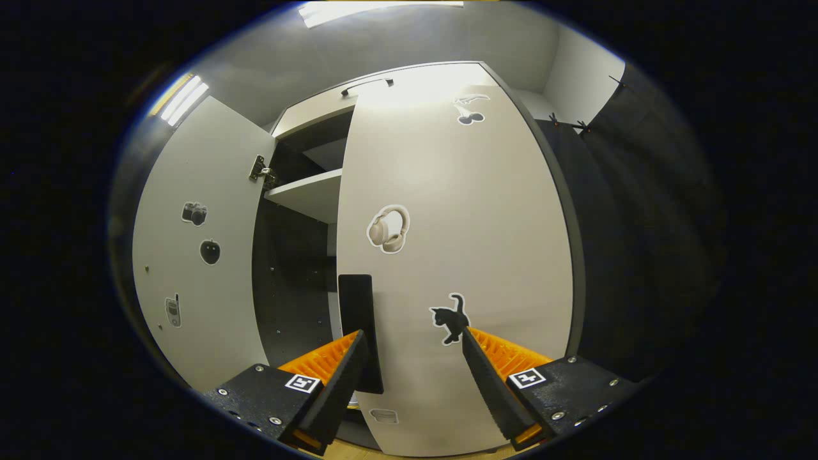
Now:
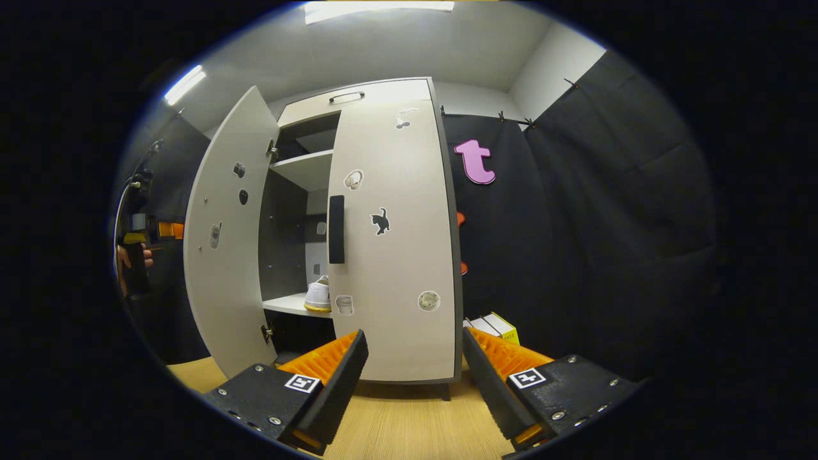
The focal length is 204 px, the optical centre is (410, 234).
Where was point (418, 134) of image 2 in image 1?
[500, 130]
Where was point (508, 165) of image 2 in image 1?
[575, 176]
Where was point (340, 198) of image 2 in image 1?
[364, 277]
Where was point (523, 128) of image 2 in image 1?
[578, 132]
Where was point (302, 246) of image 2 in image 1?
[324, 297]
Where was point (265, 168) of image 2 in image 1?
[254, 199]
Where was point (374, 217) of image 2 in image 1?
[439, 307]
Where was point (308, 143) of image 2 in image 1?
[321, 157]
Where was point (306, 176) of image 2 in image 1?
[321, 203]
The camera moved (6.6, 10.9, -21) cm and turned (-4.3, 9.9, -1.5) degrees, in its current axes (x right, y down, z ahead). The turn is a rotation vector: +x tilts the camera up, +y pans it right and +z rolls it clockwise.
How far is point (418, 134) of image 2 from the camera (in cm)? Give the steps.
In image 1: (500, 130)
Lens distortion: too large to triangulate
Depth by eye ~ 43.4 cm
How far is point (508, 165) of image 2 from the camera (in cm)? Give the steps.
In image 1: (575, 176)
Lens distortion: too large to triangulate
Depth by eye ~ 89.0 cm
